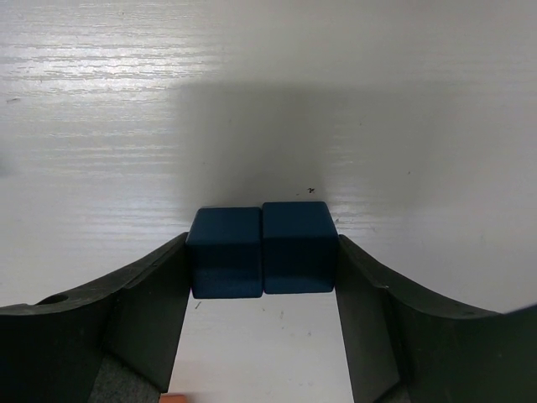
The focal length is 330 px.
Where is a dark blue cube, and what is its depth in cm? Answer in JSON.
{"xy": [224, 237], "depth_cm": 13.1}
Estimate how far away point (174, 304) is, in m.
0.12
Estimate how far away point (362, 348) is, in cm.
9.6
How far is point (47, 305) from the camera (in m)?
0.07
